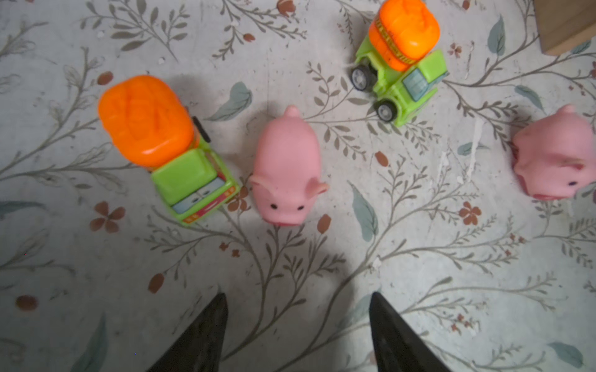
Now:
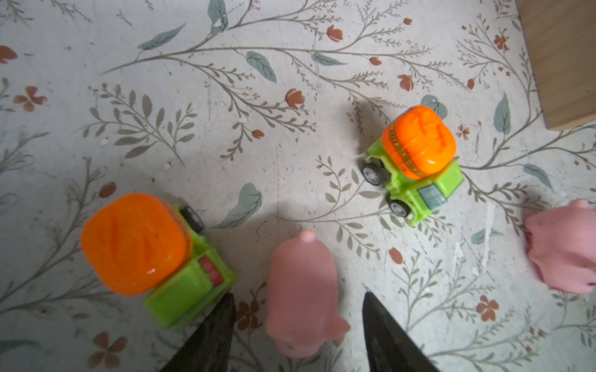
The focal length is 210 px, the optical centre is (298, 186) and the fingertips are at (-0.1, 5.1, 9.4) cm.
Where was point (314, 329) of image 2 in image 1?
[297, 187]
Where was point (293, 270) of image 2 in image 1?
[278, 136]
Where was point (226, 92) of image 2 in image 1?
out of view
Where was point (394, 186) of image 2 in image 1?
[380, 85]
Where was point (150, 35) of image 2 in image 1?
out of view
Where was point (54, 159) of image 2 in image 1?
[54, 46]
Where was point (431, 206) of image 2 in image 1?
[414, 97]
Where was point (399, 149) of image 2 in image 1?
[384, 34]
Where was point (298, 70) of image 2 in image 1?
out of view
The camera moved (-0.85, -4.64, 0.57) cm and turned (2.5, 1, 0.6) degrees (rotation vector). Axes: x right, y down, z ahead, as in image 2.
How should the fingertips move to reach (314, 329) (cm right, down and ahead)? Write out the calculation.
In image 1: (297, 187)
Lens distortion: small
Corrected for the turn = (297, 187) rotated by (-2.5, -1, -0.6) degrees = (293, 196)
Shift in y = 196 − 329 = -133 px
Pixels from centre = 196 − 186 = 10 px
Depth = (focal length × move down − pixels from centre × move ahead) / shift = (210 × (-4.64) − 10 × 0.57) / (-133) = (-974.4 − 5.7) / (-133) = -980.1 / (-133) = 7.4 cm
Right of the camera ≈ 0.6 cm
Down from the camera ≈ 4.7 cm
Offset = (right, down, depth) − fingertips = (0.6, 4.7, 7.4) − (-0.1, 5.1, 9.4) = (0.7, -0.4, -2.0) cm
Between the fingers? maybe
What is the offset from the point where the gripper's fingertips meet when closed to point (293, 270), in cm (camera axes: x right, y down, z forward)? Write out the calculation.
In image 1: (278, 136)
Lens distortion: small
Corrected for the turn = (278, 136) rotated by (-2.5, -1, -0.6) degrees = (274, 146)
Shift in y = 146 − 270 = -124 px
Pixels from centre = 146 − 186 = -40 px
Depth = (focal length × move down − pixels from centre × move ahead) / shift = (210 × (-4.64) − (-40) × 0.57) / (-124) = (-974.4 − (-22.8)) / (-124) = -951.6 / (-124) = 7.7 cm
Right of the camera ≈ -0.2 cm
Down from the camera ≈ 2.9 cm
Offset = (right, down, depth) − fingertips = (-0.2, 2.9, 7.7) − (-0.1, 5.1, 9.4) = (-0.1, -2.2, -1.7) cm
Between the fingers? no
